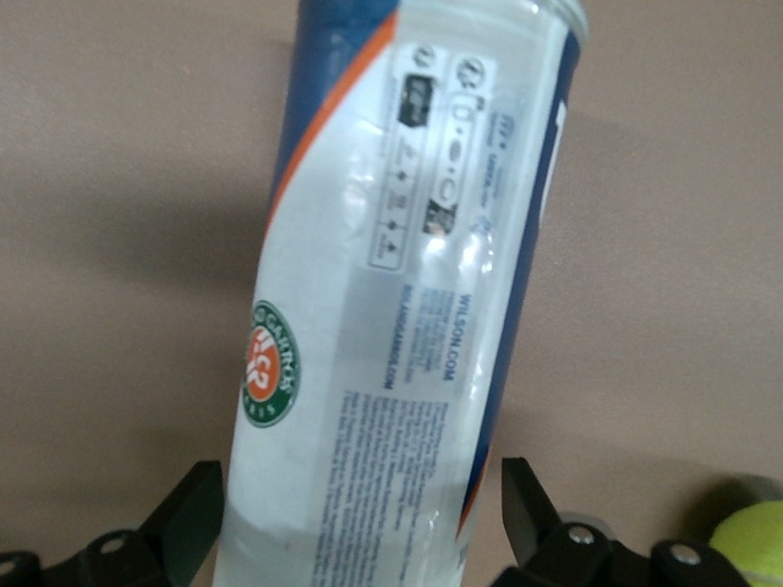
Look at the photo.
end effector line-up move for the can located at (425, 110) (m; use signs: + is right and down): [0.016, -0.104]
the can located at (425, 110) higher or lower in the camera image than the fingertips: higher
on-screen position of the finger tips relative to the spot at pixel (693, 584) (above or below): above
